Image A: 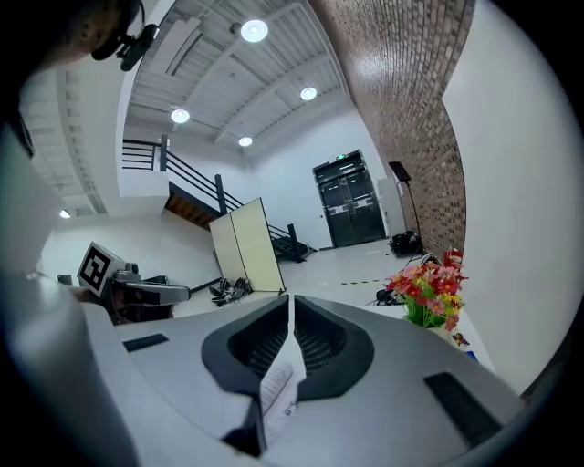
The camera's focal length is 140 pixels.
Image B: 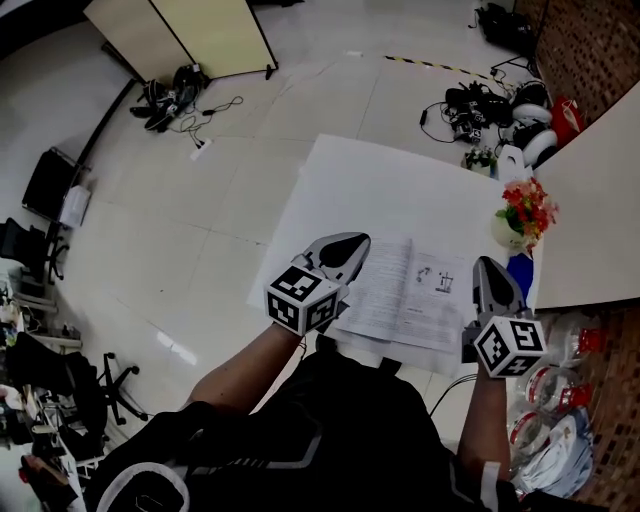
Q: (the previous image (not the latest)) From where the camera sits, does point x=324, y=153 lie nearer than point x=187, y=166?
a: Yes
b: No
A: b
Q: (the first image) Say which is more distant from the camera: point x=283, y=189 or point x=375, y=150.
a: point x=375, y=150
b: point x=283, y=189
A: b
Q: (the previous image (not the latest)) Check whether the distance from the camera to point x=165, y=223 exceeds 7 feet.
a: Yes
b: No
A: a
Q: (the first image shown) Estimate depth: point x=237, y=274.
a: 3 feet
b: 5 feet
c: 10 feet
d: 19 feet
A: c
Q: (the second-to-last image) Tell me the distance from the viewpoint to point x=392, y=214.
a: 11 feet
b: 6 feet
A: a
